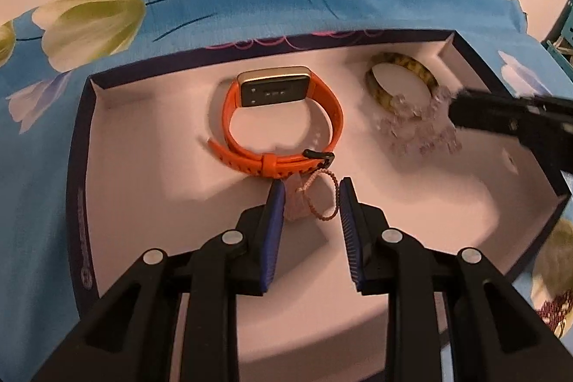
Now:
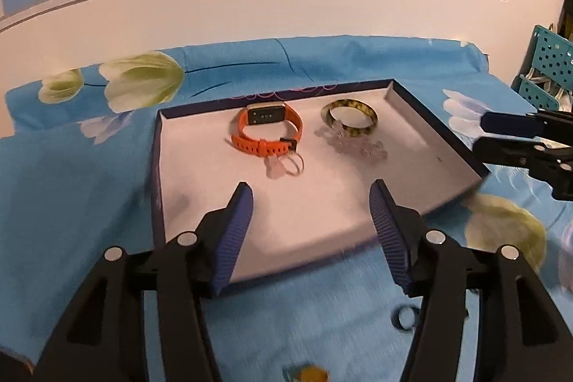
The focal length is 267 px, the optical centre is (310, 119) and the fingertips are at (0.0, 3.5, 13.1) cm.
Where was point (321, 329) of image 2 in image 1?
out of view
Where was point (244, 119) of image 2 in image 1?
[235, 99]
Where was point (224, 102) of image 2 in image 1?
[199, 55]
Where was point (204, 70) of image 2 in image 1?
out of view
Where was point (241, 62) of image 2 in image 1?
out of view
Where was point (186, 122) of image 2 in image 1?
[136, 91]
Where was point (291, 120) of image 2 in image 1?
[319, 101]
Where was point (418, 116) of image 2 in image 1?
[483, 85]
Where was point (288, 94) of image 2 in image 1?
[307, 40]
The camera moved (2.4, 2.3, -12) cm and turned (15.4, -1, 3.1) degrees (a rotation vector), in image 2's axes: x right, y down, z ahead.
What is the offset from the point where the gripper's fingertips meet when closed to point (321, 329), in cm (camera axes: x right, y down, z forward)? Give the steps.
In image 1: out of view, so can't triangulate
Estimated depth ~ 13.4 cm
Right of the camera ~ 0.7 cm
Down from the camera ~ 13.7 cm
Offset = (right, down, depth) - fingertips = (0.7, 13.7, 13.4) - (0.0, 3.5, 13.1) = (0.7, 10.2, 0.3) cm
Is that point where the fingertips would close? no
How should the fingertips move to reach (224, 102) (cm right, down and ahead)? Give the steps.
In image 1: (199, 55)
Lens distortion: too large to triangulate
Estimated depth ~ 27.0 cm
Right of the camera ~ -9.0 cm
Down from the camera ~ -1.7 cm
Offset = (right, down, depth) - fingertips = (-9.0, -1.7, 27.0) - (0.0, 3.5, 13.1) = (-9.0, -5.2, 13.9) cm
Is that point where the fingertips would close? no
